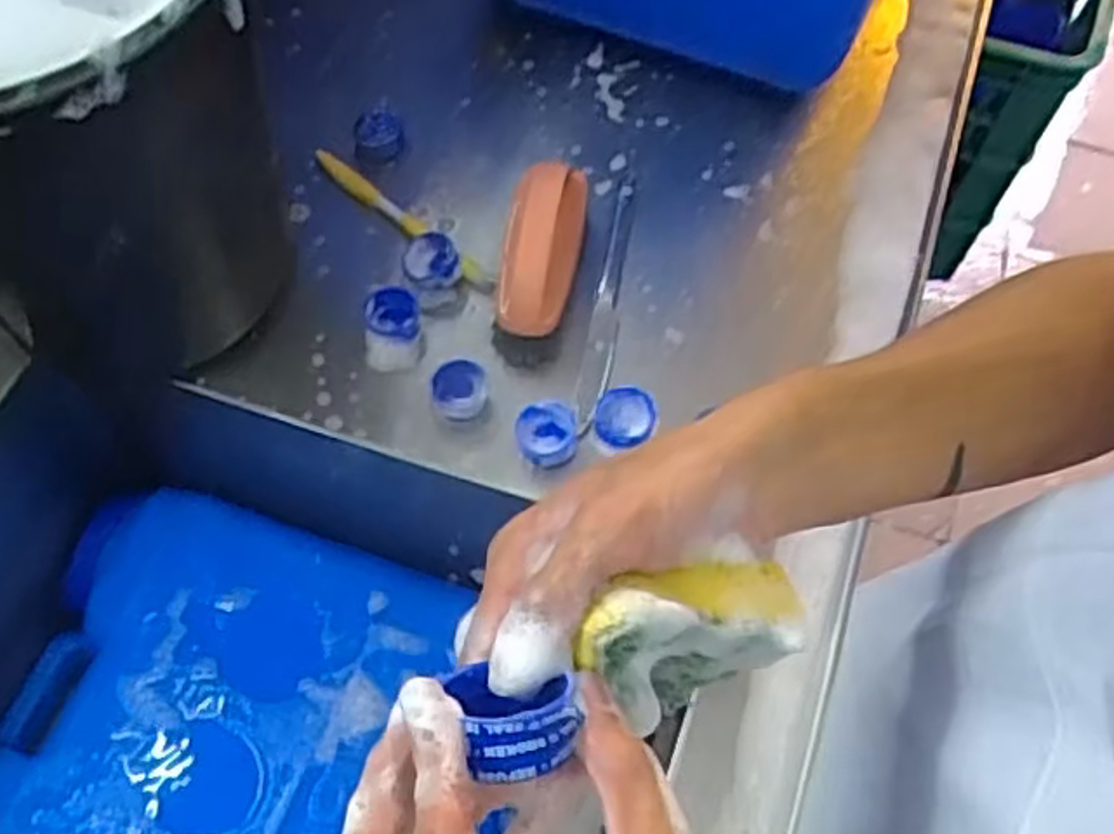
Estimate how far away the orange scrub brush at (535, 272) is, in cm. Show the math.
Opposite edges: (557, 161), (524, 358)
Real span parallel to the image plane ≈ 13.8 cm
Apparent span = √((557 - 524)² + (358 - 161)²) = 200 px
Focal length ≈ 1010 px
Depth = focal length × real span / apparent span = 1010 × 13.8 / 200 = 69.7 cm
